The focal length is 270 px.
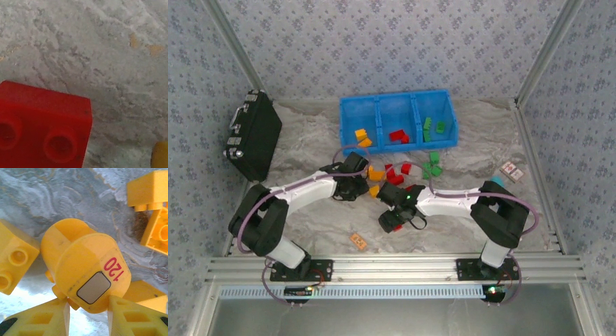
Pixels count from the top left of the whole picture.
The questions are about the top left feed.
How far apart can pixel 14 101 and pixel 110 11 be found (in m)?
0.042

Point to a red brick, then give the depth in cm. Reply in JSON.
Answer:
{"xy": [32, 154], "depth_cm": 7.9}

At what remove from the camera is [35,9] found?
0.283 ft

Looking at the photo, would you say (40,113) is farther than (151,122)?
No

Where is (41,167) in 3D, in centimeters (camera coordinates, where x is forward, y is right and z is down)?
(8.0, -1.3, 2.5)

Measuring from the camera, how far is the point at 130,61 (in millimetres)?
92

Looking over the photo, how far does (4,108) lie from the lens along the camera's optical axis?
0.249ft

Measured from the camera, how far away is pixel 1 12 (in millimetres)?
86

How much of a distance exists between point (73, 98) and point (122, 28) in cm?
2.8

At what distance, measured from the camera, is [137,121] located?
0.322 feet

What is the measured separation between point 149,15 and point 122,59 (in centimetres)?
1.7

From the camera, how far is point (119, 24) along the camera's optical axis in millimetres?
88

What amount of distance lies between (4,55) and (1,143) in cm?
3.1

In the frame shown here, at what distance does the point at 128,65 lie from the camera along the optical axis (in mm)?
92

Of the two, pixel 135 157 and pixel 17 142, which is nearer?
pixel 17 142

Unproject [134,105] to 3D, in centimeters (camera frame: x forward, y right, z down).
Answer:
(9.6, 1.7, 0.7)

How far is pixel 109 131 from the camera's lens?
0.099 meters
